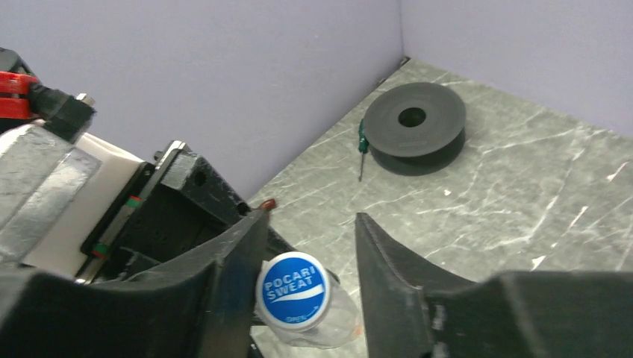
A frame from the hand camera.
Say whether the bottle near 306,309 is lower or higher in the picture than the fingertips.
The bottle near 306,309 is lower in the picture.
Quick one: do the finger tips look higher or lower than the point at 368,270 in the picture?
The finger tips are higher in the picture.
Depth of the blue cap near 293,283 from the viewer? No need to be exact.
The z-distance from the camera to the blue cap near 293,283 is 13 cm.
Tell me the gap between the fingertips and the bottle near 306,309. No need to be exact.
The bottle near 306,309 lies roughly 4 cm from the fingertips.
